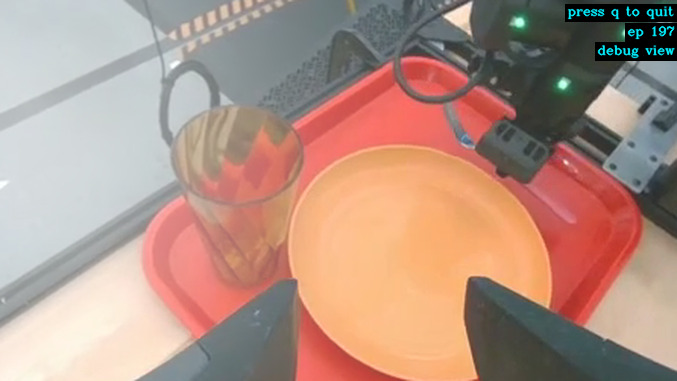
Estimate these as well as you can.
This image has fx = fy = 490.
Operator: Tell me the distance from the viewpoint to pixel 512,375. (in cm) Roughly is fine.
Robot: about 8 centimetres
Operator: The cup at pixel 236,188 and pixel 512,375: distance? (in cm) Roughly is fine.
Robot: about 34 centimetres
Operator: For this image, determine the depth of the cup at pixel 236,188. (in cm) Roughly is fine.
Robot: about 40 centimetres
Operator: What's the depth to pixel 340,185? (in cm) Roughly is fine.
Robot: about 50 centimetres
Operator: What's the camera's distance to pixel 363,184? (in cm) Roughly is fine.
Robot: about 51 centimetres
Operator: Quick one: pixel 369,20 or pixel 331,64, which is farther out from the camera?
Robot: pixel 369,20
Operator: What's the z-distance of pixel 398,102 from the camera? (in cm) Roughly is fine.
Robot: about 62 centimetres
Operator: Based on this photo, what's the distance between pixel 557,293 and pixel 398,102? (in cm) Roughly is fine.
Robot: about 29 centimetres
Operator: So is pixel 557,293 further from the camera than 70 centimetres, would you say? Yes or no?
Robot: no
